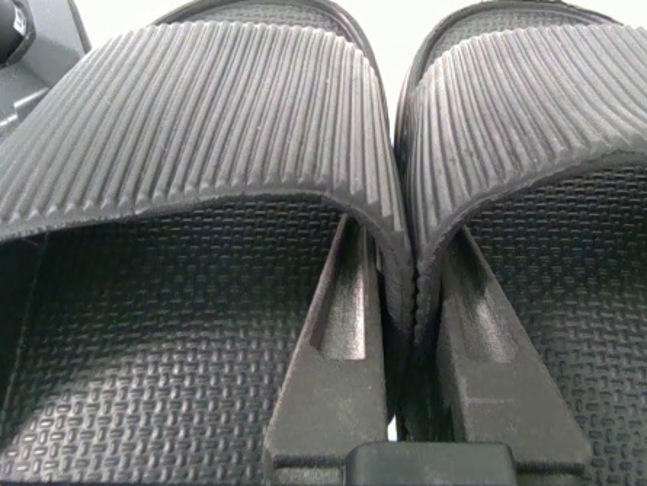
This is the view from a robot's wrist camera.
Input: Tell me the distance from the viewpoint to pixel (x=553, y=229).
[a] 2.2 inches
[b] 4.5 inches
[c] 1.1 inches
[d] 9.3 inches
Output: [b] 4.5 inches
Input: What's the camera's distance to pixel (x=213, y=230)?
[a] 10.1 inches
[b] 4.6 inches
[c] 2.1 inches
[d] 22.2 inches
Output: [b] 4.6 inches
Input: Q: distance between pixel (x=535, y=294) and pixel (x=553, y=229)? [inches]
Output: 0.8 inches.
Input: Measure pixel (x=260, y=240) to pixel (x=641, y=226), straight line.
[a] 2.4 inches
[b] 3.8 inches
Output: [b] 3.8 inches
Input: Work out how far pixel (x=230, y=243) is from the camera's viewpoint.
[a] 8.0 inches
[b] 4.6 inches
[c] 14.1 inches
[d] 2.6 inches
Output: [b] 4.6 inches
Input: Camera-to-pixel (x=260, y=240) range?
[a] 4.6 inches
[b] 2.9 inches
[c] 7.1 inches
Output: [a] 4.6 inches
Input: need distance pixel (x=601, y=304) to pixel (x=230, y=243)
[a] 5.5 inches
[b] 14.0 inches
[c] 8.8 inches
[d] 3.5 inches
Output: [d] 3.5 inches
